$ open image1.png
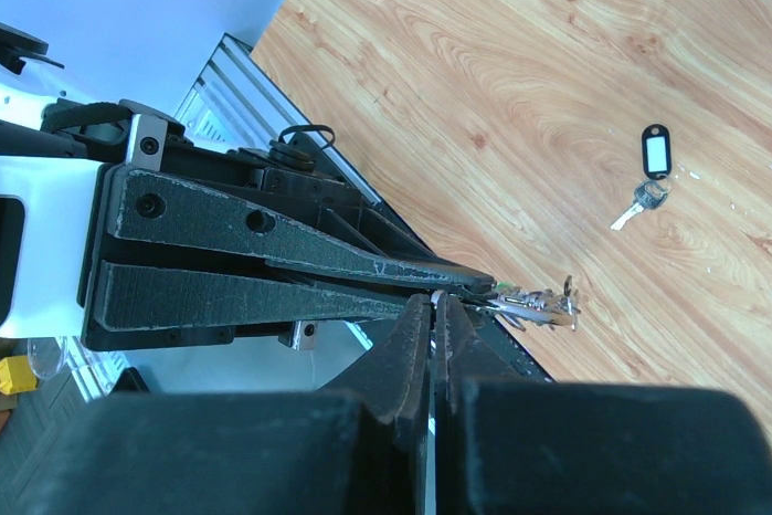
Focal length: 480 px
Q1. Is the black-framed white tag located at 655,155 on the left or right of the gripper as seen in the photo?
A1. right

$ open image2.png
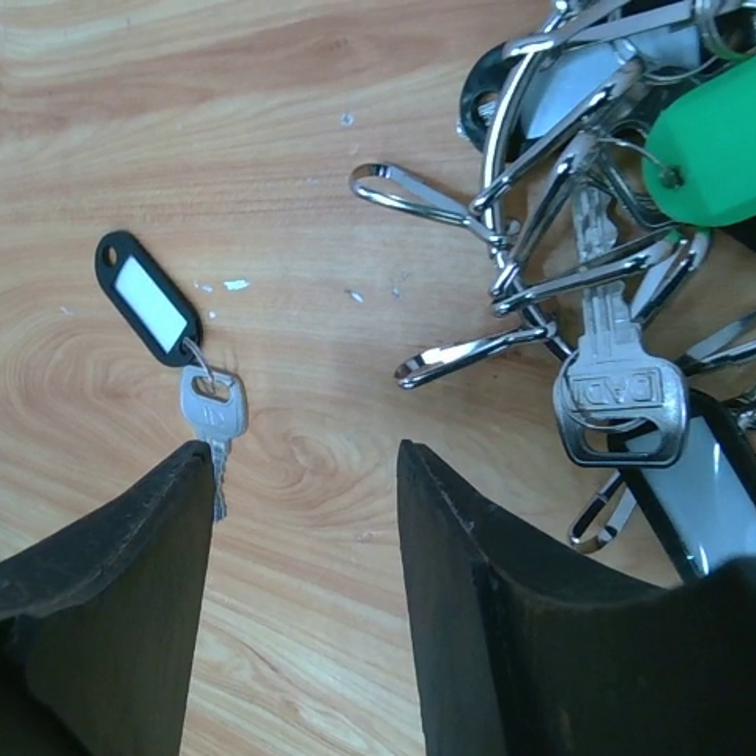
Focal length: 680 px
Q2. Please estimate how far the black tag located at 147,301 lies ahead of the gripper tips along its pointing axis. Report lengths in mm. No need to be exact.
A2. about 64 mm

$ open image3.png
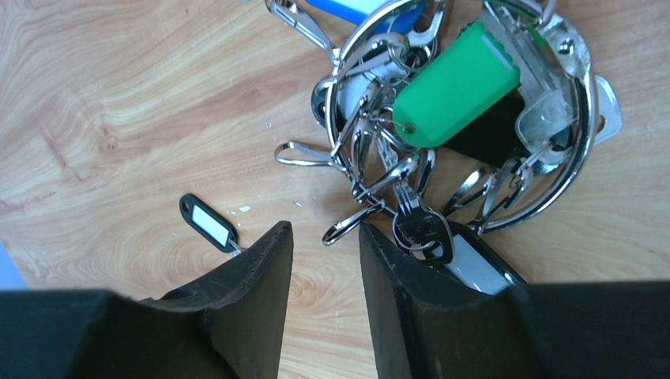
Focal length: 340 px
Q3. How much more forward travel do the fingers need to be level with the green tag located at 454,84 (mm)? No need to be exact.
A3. about 9 mm

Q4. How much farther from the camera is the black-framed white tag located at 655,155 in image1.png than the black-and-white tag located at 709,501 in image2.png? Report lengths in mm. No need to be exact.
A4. 286 mm

